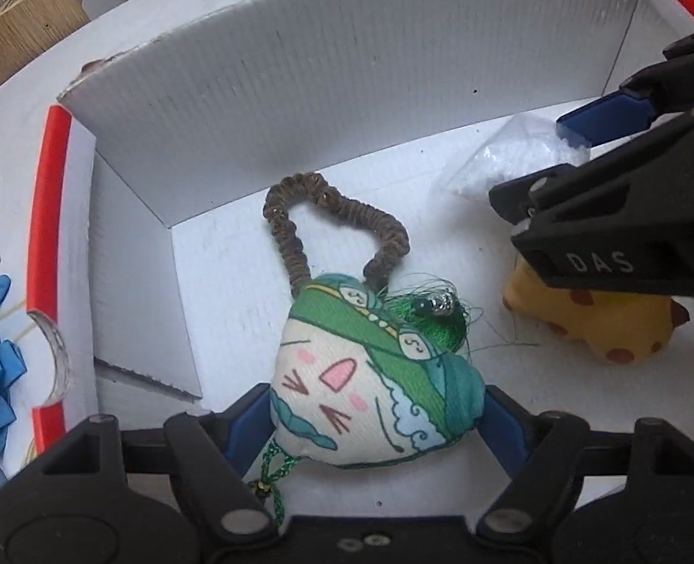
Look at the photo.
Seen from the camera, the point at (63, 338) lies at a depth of 10.8 cm.
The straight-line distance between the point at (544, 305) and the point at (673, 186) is 10.1 cm.
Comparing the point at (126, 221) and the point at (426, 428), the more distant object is the point at (126, 221).
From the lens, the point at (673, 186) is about 6.5 cm away.
